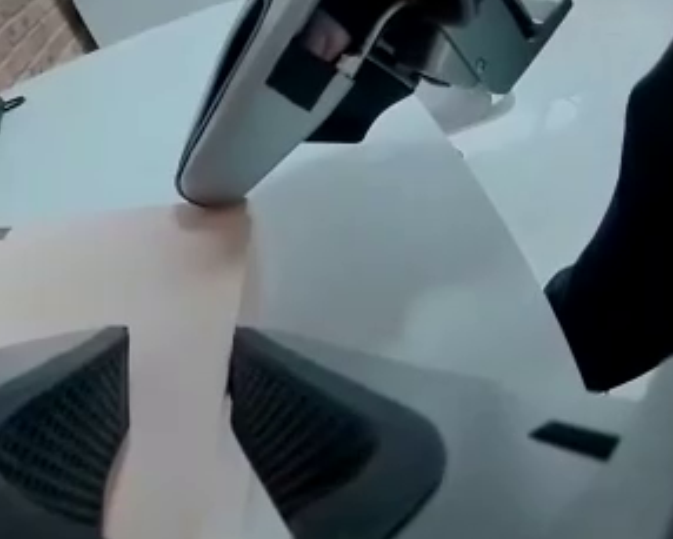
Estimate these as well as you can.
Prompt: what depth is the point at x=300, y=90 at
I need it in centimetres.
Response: 10.8 cm.

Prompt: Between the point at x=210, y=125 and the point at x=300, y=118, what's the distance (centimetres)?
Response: 3.2 cm.

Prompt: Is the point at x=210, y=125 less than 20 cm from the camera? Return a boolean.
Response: True

